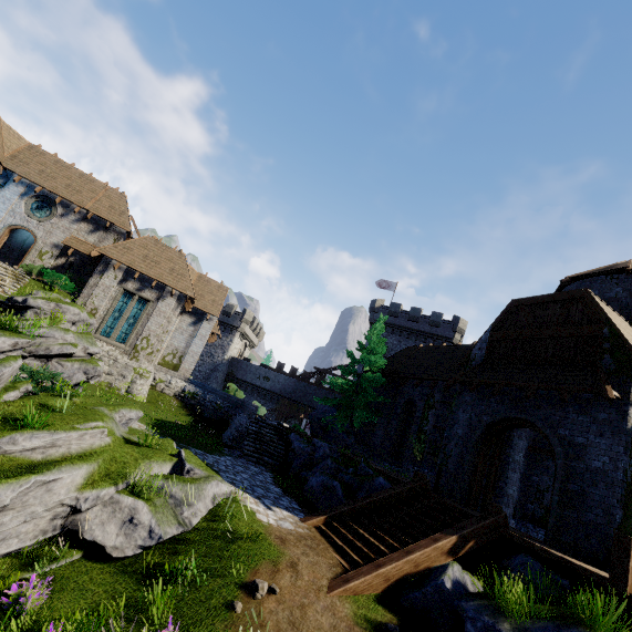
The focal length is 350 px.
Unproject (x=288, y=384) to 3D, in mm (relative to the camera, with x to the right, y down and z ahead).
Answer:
(-3806, 9237, 47475)

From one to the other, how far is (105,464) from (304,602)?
18.1ft

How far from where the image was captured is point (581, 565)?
8.75 m

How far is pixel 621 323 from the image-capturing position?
1357cm

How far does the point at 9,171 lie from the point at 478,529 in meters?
33.6

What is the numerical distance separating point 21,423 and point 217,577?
5.28 metres

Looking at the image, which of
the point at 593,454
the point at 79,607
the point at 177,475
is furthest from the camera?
the point at 593,454

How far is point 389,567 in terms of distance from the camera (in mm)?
8401

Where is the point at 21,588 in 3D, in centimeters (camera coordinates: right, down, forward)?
(-539, 498, 637)

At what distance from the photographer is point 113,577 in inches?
284

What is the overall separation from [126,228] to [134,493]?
77.6ft

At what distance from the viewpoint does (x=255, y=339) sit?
57.3 metres

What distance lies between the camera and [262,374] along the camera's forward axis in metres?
48.6

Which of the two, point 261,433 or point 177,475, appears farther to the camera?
point 261,433

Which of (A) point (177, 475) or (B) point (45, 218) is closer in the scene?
(A) point (177, 475)

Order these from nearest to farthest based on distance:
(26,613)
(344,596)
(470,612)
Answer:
(26,613), (470,612), (344,596)

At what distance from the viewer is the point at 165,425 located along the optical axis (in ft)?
59.4

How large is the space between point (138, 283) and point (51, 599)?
20920mm

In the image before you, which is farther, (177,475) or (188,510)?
(177,475)

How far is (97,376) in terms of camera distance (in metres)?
17.3

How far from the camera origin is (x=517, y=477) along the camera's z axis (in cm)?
1631

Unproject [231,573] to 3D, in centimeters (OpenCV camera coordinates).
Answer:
(-181, 551, 757)

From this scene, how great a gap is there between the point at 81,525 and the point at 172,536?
192cm
